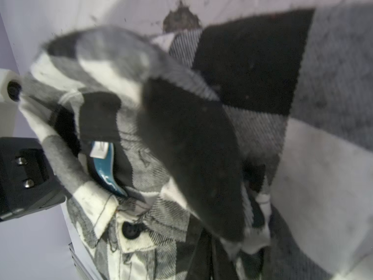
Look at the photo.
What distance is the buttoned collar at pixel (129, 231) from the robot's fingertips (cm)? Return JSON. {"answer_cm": 5.0}
